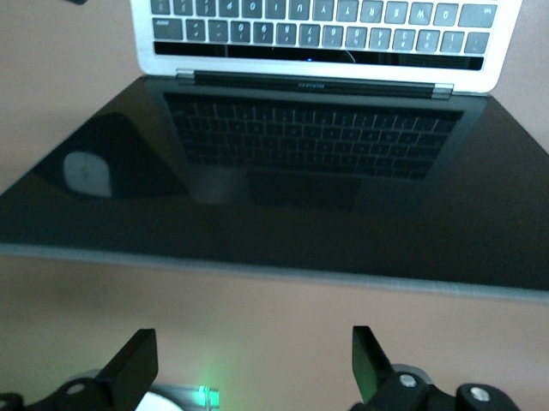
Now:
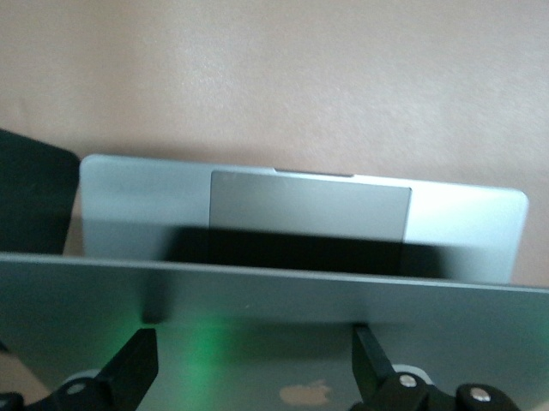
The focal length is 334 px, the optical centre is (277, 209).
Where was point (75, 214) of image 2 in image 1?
out of view
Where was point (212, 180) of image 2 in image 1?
out of view
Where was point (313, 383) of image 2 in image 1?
out of view
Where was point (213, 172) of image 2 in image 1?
out of view
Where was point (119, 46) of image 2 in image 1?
out of view
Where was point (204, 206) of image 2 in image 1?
out of view
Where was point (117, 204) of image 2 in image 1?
out of view
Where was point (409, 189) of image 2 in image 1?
out of view
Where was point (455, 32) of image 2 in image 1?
out of view
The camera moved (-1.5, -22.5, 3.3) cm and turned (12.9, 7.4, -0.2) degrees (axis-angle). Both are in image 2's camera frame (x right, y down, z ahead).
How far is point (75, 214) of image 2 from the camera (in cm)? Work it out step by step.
Same point in image 1: out of view, so can't triangulate
Depth ≈ 23.3 cm
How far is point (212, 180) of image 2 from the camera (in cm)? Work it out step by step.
Same point in image 1: out of view, so can't triangulate
Depth ≈ 22.6 cm
